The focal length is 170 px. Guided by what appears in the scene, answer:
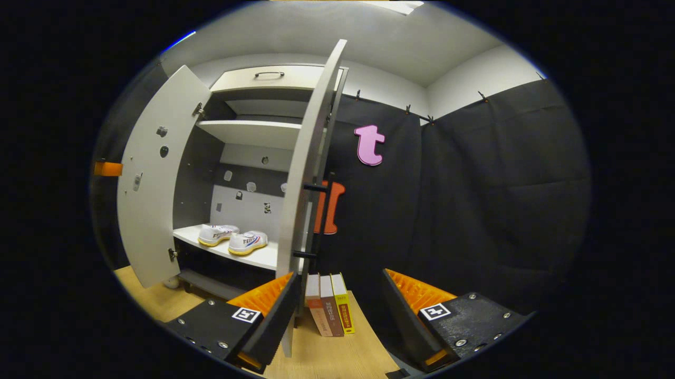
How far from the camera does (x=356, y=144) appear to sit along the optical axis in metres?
0.822

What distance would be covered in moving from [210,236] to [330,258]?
0.529 metres

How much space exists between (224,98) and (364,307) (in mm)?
1359

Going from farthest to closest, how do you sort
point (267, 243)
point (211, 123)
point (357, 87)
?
point (357, 87) → point (267, 243) → point (211, 123)

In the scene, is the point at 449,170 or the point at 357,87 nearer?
the point at 449,170

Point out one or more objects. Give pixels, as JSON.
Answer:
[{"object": "wooden floor", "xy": [327, 358]}]

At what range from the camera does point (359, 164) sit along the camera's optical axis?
0.807 meters

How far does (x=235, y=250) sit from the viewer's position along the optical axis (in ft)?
1.306

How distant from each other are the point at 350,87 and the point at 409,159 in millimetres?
1031

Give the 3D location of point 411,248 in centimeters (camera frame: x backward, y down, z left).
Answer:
(-81.1, 33.8, -40.1)

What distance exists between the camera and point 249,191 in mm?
684

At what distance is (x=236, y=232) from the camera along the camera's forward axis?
58.1 centimetres

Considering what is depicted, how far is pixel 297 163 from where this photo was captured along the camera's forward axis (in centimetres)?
17.1

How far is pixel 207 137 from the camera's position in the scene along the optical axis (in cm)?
51.3

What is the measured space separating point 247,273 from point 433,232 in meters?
0.924

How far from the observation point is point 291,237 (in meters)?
0.168

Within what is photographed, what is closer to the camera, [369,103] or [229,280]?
[229,280]

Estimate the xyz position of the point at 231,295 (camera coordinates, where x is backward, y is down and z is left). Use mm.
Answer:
(-369, 385, 356)
